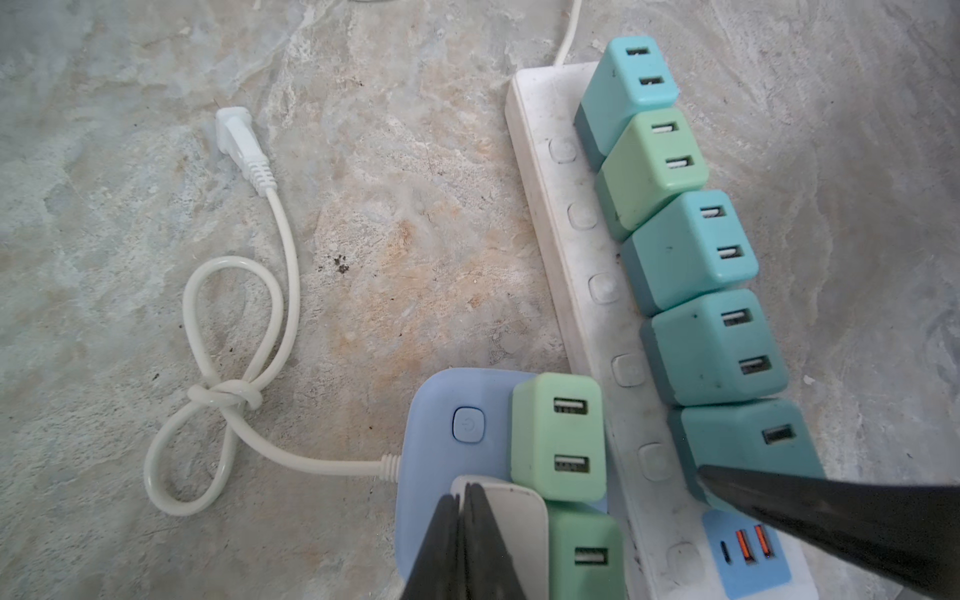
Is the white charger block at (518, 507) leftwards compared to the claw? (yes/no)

No.

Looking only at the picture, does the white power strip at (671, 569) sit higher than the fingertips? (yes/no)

No.

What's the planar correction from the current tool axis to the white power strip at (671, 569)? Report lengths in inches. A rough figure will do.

4 right / 3 down

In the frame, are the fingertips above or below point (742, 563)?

Above.

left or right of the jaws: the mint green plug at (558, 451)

right

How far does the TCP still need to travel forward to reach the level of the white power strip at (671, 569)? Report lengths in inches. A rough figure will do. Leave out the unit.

1

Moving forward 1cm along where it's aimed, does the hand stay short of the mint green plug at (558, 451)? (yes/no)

Yes.

